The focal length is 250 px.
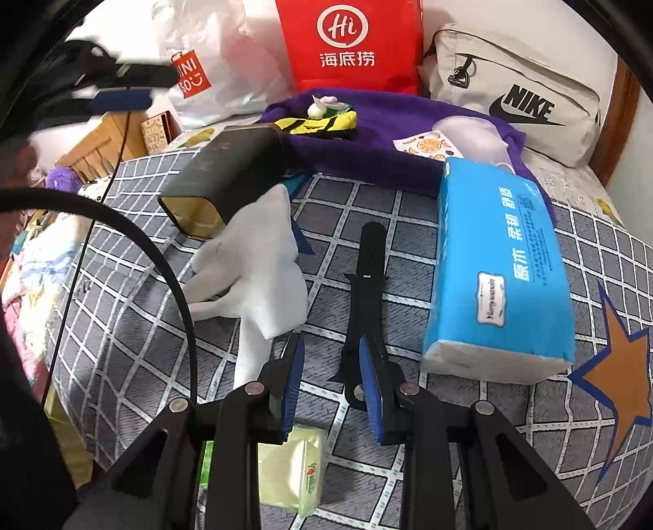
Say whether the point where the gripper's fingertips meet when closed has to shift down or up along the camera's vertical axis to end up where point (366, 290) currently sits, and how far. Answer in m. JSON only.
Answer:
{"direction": "up", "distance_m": 0.027}

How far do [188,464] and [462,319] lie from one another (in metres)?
0.116

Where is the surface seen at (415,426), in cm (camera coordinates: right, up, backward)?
(2.4, -4.3, -6.0)

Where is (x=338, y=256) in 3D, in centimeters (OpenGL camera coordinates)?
(0.5, 1.6, -19.6)

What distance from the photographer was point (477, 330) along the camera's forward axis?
96mm

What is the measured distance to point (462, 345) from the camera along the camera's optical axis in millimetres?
97

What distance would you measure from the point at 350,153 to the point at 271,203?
10.4 centimetres

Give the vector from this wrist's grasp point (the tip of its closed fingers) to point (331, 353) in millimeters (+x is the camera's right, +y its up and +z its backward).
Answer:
(-1, -12, -24)

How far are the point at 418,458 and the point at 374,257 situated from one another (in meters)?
0.157

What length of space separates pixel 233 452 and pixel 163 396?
14.8cm

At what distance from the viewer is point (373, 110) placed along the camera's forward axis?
333 mm

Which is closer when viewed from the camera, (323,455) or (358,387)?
(323,455)

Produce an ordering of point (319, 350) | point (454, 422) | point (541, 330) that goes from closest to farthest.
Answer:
point (454, 422), point (541, 330), point (319, 350)

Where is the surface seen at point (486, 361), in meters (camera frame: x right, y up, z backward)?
(0.076, -0.041, -0.102)

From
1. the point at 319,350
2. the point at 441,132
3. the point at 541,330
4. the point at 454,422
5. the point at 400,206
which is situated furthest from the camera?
the point at 441,132

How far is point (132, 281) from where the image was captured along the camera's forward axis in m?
0.202

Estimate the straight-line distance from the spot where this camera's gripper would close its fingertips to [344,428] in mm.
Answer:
54

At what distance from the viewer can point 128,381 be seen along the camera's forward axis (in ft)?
0.480

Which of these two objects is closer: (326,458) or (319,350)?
(326,458)

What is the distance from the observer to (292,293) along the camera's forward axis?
0.150 metres

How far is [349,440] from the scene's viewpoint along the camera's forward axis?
12.6 centimetres

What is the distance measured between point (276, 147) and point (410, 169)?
132 millimetres

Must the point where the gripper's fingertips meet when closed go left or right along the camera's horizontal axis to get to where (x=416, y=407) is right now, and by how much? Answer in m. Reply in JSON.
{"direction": "right", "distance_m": 0.025}

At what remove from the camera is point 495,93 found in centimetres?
23.8

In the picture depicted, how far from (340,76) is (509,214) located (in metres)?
0.381

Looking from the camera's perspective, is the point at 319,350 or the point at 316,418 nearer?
the point at 316,418

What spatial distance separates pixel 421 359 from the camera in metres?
0.132
